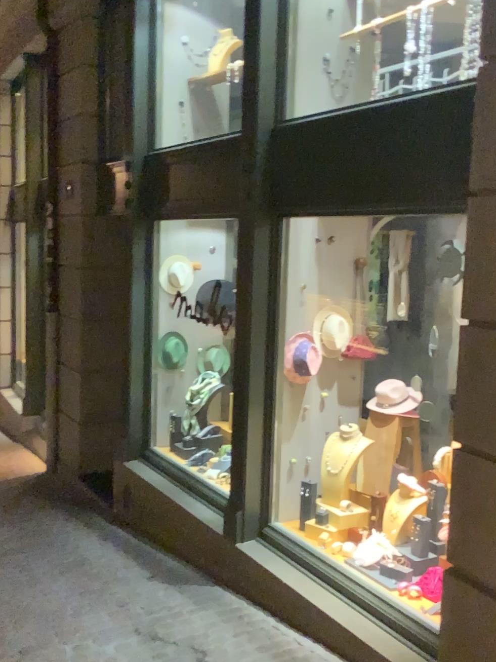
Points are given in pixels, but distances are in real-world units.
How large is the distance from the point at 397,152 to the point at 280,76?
120cm

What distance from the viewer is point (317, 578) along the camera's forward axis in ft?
13.7

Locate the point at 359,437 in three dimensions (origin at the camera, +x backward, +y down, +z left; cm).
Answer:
(-470, 63, -66)

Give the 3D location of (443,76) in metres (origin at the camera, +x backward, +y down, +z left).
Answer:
(-3.72, -1.19, -0.91)

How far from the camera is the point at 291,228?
465 centimetres

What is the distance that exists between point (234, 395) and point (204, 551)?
3.23 feet

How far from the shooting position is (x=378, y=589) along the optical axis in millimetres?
3815

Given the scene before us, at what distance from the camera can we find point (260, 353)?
464cm

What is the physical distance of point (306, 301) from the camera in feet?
15.7

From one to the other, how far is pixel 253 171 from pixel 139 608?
244 centimetres

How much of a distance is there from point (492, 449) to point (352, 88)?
8.74 ft

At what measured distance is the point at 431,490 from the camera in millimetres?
4382

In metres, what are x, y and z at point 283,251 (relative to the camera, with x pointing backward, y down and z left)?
(-4.64, -0.46, -0.21)

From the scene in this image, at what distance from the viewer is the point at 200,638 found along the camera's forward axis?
392cm

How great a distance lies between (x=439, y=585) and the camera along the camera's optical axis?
3.59 metres

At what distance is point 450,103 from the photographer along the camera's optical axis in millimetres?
3263
